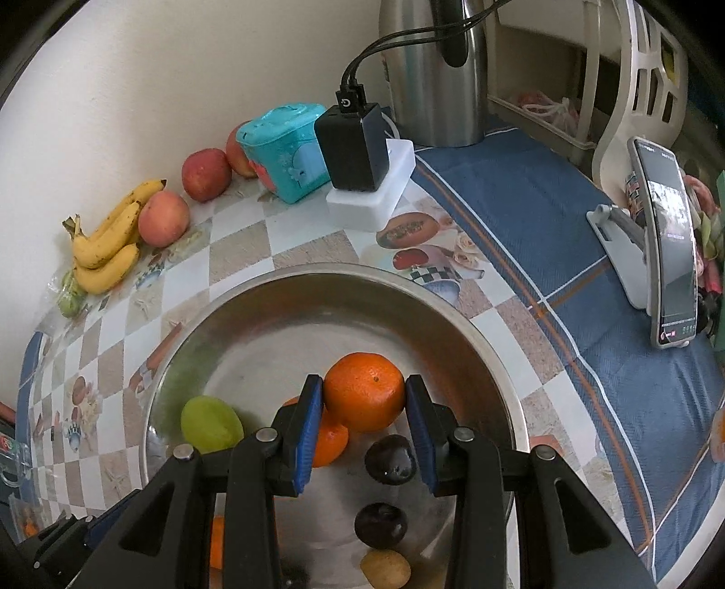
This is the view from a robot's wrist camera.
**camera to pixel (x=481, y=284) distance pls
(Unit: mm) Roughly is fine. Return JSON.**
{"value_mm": 181}

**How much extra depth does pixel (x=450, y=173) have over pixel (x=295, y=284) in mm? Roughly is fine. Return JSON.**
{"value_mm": 74}

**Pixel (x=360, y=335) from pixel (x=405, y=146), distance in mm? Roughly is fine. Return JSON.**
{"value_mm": 193}

